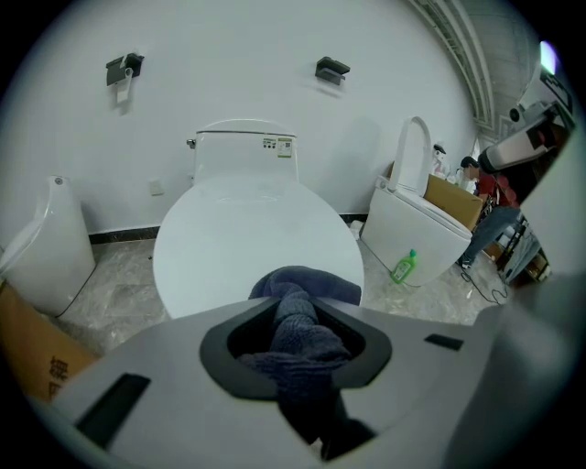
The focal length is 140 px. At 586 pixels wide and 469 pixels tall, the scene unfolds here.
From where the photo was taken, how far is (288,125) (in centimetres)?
65.8

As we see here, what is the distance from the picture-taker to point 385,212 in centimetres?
79.0

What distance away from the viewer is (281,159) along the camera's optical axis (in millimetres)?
482

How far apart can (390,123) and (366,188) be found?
23.23 inches

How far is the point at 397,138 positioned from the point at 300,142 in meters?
0.924

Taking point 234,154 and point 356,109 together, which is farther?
point 356,109

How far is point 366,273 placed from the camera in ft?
2.456

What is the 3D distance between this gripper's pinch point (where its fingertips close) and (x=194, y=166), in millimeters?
520

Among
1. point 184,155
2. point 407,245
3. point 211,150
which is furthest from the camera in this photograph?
point 407,245

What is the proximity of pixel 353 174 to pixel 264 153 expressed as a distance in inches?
31.02

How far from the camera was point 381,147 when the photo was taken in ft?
2.944

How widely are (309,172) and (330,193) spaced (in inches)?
9.81

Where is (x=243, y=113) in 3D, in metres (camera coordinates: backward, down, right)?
(-0.549, -0.606, -0.251)

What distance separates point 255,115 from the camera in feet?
1.891

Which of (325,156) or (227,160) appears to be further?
(325,156)

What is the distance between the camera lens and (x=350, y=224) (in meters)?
1.227

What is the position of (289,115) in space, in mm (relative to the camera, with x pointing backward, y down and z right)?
(-626, -640, -16)

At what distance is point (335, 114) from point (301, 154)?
34.5cm

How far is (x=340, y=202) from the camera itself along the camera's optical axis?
1.085 meters

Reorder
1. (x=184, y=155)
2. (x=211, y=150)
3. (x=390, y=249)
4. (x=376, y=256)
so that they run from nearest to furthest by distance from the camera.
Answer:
(x=211, y=150)
(x=184, y=155)
(x=390, y=249)
(x=376, y=256)

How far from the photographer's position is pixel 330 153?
823 mm

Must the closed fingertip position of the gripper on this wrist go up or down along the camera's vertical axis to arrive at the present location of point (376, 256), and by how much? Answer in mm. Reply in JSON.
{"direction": "down", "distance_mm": 121}

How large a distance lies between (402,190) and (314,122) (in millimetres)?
676

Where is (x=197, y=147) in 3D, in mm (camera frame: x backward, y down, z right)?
(-361, -284, -316)

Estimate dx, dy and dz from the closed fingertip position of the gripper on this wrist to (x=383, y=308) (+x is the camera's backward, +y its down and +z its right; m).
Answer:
(-0.457, 0.327, 0.444)

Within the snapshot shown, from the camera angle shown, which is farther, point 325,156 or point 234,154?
point 325,156

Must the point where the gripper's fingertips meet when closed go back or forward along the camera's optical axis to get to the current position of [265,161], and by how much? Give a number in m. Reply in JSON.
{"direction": "forward", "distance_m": 0.361}
